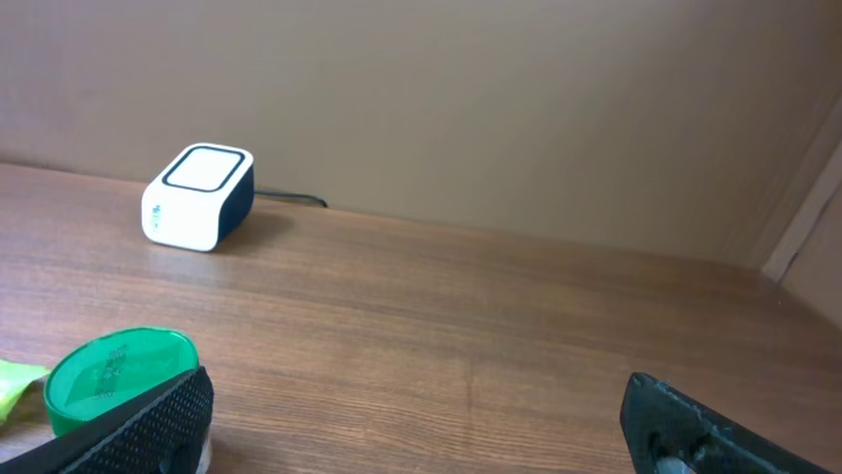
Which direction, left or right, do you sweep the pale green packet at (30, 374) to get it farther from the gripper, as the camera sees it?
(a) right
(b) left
(b)
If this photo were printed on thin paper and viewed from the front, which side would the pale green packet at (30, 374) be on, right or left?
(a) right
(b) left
(b)
